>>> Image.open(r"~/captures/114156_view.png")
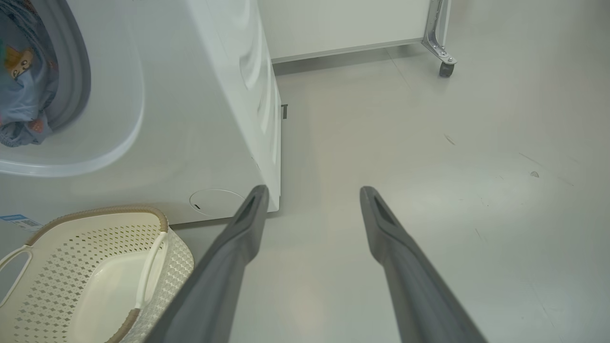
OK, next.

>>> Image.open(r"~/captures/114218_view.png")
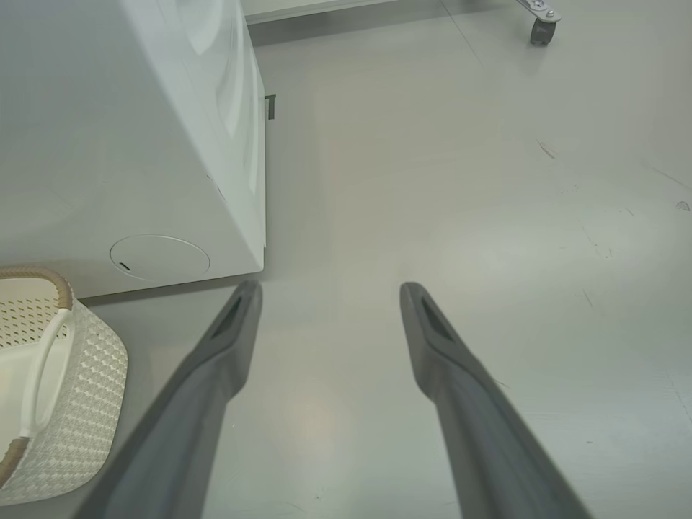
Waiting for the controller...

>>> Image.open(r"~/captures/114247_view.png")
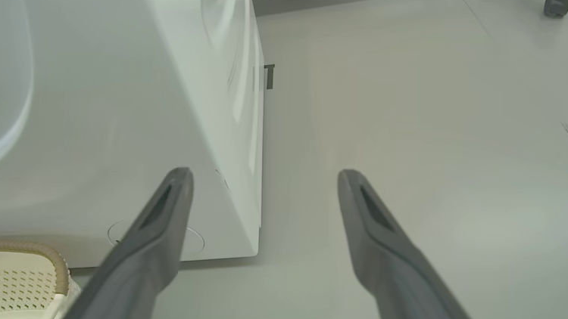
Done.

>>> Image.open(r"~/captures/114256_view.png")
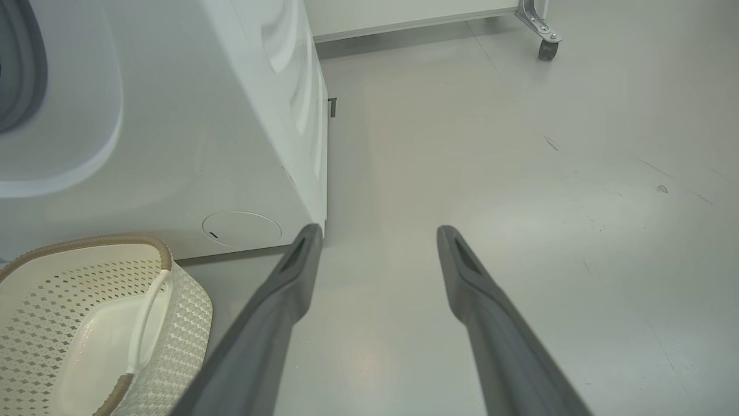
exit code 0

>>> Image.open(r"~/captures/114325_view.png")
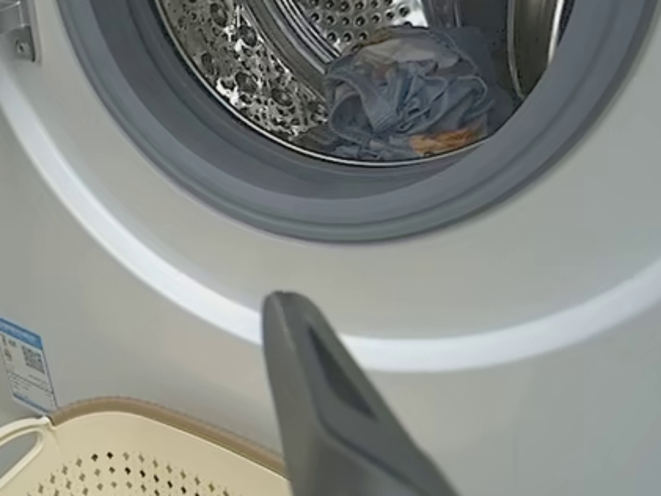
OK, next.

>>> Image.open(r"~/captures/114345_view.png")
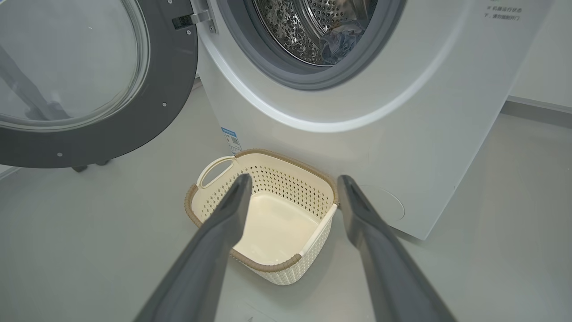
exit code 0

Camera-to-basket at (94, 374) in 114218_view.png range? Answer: 35.6 cm
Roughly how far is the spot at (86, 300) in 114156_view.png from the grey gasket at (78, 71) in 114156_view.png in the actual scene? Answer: 48.7 cm
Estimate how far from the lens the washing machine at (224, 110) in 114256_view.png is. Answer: 28.2 cm
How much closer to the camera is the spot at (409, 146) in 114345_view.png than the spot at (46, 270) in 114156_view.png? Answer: 7.6 cm
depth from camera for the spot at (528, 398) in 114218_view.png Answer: 40.6 cm
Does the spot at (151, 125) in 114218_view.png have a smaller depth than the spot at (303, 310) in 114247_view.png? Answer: yes
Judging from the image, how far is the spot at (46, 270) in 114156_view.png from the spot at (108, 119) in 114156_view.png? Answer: 35.9 cm
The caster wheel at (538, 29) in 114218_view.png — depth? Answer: 77.4 cm
